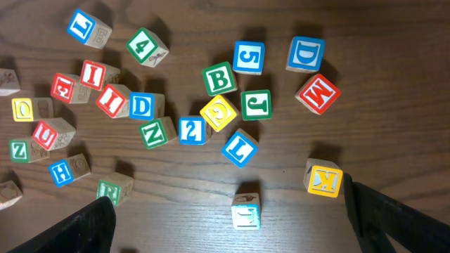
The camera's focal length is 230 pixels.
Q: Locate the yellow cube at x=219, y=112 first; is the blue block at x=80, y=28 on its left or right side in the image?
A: Left.
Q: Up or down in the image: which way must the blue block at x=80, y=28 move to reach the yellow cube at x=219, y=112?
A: Down.
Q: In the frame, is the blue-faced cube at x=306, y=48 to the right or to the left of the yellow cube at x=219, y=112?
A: Right.
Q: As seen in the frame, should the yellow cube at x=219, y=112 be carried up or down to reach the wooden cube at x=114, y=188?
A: Down.
